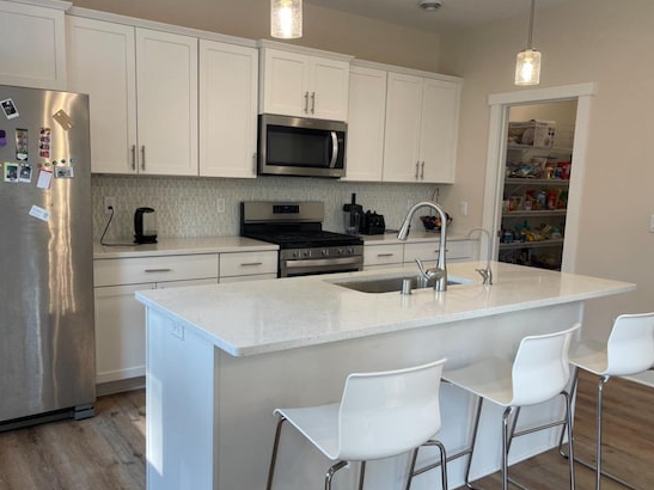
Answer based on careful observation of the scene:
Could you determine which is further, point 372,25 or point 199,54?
point 372,25

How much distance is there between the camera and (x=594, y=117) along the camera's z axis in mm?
3984

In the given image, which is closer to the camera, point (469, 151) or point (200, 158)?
point (200, 158)

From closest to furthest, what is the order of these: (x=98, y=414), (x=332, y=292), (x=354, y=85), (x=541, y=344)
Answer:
(x=541, y=344)
(x=332, y=292)
(x=98, y=414)
(x=354, y=85)

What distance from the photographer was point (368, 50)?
4728 millimetres

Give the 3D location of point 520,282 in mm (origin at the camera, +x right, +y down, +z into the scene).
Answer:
(908, 177, 2595)

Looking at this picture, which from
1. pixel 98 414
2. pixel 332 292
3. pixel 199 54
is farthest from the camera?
pixel 199 54

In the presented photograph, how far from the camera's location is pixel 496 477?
8.28 feet

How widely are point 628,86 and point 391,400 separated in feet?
11.0

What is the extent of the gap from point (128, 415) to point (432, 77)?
3.56 meters

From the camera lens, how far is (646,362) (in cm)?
226

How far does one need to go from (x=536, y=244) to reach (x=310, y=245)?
2.77 m

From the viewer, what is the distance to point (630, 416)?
322cm

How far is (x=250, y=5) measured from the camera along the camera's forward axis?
4066mm

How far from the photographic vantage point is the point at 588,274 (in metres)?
4.06

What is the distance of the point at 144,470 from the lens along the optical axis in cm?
243

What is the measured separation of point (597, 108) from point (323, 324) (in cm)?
322

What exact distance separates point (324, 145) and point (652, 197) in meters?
2.27

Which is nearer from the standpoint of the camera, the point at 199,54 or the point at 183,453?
the point at 183,453

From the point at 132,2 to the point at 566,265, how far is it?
3.59 metres

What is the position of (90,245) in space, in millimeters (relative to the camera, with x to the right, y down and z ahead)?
(-1227, 4, 2841)

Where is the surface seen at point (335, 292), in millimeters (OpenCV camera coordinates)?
(33, 190, 2209)

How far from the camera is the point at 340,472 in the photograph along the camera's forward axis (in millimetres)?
1988
